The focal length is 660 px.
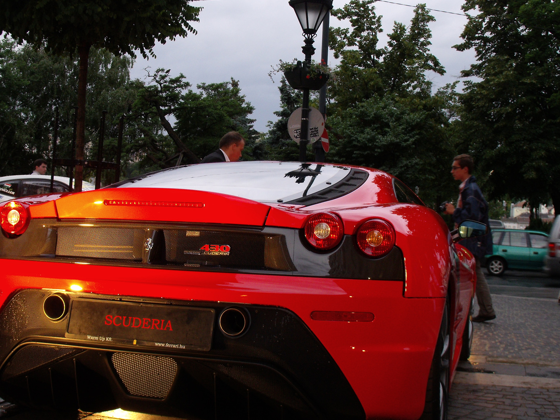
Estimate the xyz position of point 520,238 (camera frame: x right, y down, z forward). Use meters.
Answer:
(6.30, 0.73, 17.54)

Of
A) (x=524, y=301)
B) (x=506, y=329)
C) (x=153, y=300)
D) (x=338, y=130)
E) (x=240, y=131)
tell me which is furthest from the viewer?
(x=240, y=131)

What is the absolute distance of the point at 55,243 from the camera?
2530 millimetres

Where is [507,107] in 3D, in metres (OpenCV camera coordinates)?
(10.33, -4.67, 30.20)

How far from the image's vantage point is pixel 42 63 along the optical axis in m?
40.7

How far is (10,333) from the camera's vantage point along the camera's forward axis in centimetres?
249

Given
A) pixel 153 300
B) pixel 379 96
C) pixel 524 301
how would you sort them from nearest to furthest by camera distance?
pixel 153 300
pixel 524 301
pixel 379 96

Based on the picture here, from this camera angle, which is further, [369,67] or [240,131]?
[240,131]

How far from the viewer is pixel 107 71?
4049 centimetres

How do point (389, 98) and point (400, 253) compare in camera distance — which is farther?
point (389, 98)

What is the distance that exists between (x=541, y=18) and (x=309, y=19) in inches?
853

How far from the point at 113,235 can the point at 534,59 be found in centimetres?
3036

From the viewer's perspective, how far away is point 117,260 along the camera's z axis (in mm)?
2433

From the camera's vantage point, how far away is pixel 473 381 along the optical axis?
14.9ft

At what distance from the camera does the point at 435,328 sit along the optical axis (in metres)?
2.42

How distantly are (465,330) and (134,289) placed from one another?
313 centimetres

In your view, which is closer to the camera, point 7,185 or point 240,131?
point 7,185

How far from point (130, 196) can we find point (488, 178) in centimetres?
3075

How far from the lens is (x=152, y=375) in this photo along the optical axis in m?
2.37

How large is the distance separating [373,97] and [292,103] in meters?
7.28

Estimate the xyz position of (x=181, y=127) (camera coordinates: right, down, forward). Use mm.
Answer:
(-5602, -4680, 37319)

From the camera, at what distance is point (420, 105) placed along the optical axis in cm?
3373

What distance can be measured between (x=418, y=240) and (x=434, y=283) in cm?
17
